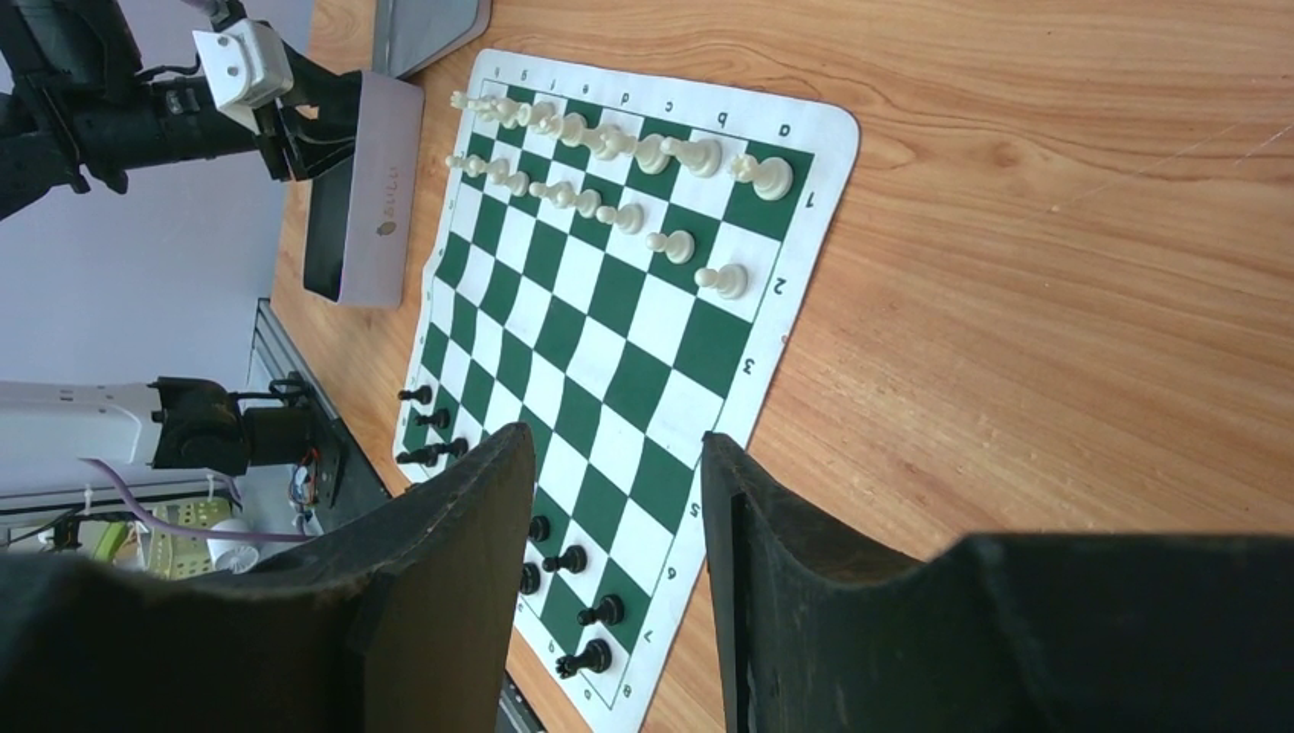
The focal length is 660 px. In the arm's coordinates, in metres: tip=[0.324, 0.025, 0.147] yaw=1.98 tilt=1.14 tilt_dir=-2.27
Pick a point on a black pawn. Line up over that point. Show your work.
Black pawn: at (591, 660)
Going straight down, the gripper lands at: (879, 429)
Gap right in the picture ~ -0.162 m
Gap up in the picture ~ -0.125 m
Picture right, in the arm's axes = (cos(yaw), sin(yaw)) = (cos(1.98), sin(1.98)) = (-0.398, 0.917)
Picture up, in the arm's axes = (-sin(yaw), cos(yaw)) = (-0.917, -0.398)
Move = gap right * picture right + gap up * picture up = -0.162 * (-0.398, 0.917) + (-0.125) * (-0.917, -0.398) = (0.179, -0.099) m
Goal = tip + move = (0.324, 0.025) + (0.179, -0.099) = (0.503, -0.074) m
Distance to move = sqrt(0.179**2 + (-0.099)**2) = 0.205 m
Lined up before moving (within 0.02 m)? 0.205 >= 0.02, so no
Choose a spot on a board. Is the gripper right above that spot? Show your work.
Board: at (577, 342)
Going straight down, the gripper lands at: (879, 429)
Gap right in the picture ~ -0.180 m
Gap up in the picture ~ 0.048 m
Picture right, in the arm's axes = (cos(yaw), sin(yaw)) = (cos(1.98), sin(1.98)) = (-0.398, 0.917)
Picture up, in the arm's axes = (-sin(yaw), cos(yaw)) = (-0.917, -0.398)
Move = gap right * picture right + gap up * picture up = -0.180 * (-0.398, 0.917) + 0.048 * (-0.917, -0.398) = (0.028, -0.184) m
Goal = tip + move = (0.324, 0.025) + (0.028, -0.184) = (0.352, -0.159) m
Distance to move = sqrt(0.028**2 + (-0.184)**2) = 0.186 m
Lined up (within 0.02 m)? 0.186 >= 0.02, so no
